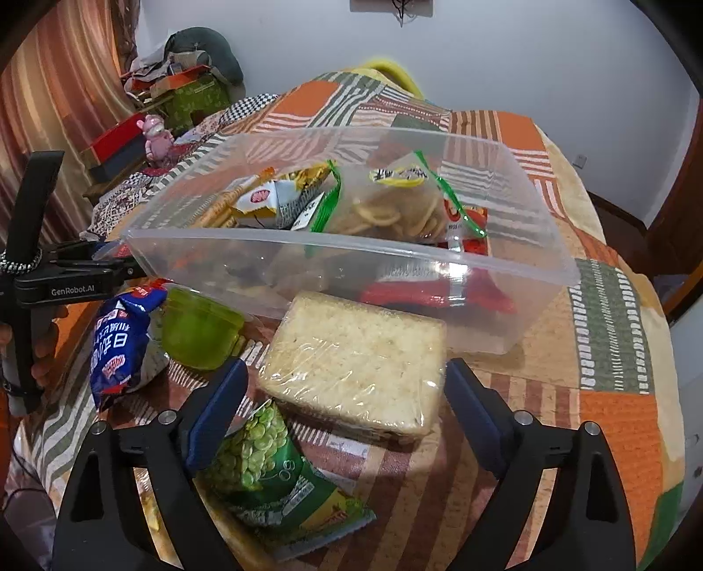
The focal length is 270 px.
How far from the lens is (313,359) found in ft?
0.355

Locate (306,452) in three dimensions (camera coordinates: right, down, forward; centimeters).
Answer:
(-1.8, 7.5, 11.0)

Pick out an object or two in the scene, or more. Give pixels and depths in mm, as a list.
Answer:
- green jelly cup (198, 330): 123 mm
- wrapped pale rice cracker block (356, 352): 109 mm
- bin (440, 268): 100 mm
- green pea bag (273, 475): 85 mm
- blue packet (121, 347): 106 mm

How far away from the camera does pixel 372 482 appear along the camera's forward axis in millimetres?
99

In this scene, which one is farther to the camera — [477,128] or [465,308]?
[477,128]

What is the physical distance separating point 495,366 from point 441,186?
0.108 metres

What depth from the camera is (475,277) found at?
9.8cm

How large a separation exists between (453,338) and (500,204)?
0.118 m

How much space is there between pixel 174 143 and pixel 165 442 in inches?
45.86

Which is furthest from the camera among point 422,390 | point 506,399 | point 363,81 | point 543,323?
point 363,81

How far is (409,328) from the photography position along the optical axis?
114mm

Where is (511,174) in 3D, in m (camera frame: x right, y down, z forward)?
(0.119, -0.083, 0.153)

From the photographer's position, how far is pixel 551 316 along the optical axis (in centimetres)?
14.9

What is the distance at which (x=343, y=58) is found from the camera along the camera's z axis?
3.460 feet

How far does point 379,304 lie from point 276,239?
0.056 metres

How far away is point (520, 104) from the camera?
37.99 inches

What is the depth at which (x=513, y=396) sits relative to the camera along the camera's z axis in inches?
4.73

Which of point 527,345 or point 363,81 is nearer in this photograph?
point 527,345
